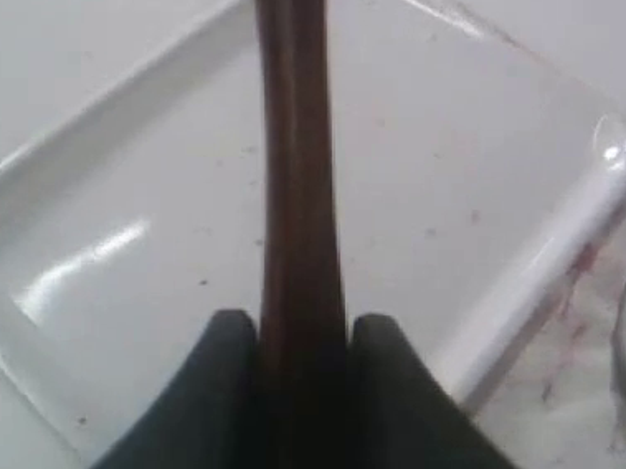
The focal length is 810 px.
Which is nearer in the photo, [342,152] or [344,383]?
[344,383]

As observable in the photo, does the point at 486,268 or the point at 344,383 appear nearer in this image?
the point at 344,383

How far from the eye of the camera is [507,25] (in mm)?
419

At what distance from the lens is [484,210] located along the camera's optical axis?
0.36m

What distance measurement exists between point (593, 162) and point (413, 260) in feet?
0.33

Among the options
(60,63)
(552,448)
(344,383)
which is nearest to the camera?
(344,383)

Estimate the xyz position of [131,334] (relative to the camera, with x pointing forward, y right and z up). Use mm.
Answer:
(329, -72, -39)

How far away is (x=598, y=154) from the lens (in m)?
0.38

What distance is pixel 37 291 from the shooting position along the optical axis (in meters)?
0.34

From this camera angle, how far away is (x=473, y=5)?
0.43m

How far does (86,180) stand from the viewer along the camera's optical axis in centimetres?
36.2

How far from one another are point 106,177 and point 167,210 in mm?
33

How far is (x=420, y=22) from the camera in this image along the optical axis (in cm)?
41.7

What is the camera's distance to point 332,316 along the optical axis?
108 millimetres

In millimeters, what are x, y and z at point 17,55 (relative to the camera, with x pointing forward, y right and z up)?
(397, -145, 88)

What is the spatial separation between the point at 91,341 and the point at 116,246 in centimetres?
4.2

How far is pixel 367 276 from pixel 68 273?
124 millimetres

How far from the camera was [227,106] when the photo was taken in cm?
38.5

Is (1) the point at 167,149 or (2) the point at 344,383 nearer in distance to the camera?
(2) the point at 344,383

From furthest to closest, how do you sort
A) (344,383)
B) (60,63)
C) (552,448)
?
(60,63) > (552,448) > (344,383)

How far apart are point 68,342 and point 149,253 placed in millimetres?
48

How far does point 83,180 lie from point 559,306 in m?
0.21

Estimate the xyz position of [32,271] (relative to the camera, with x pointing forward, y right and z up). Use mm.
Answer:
(340, -116, -15)
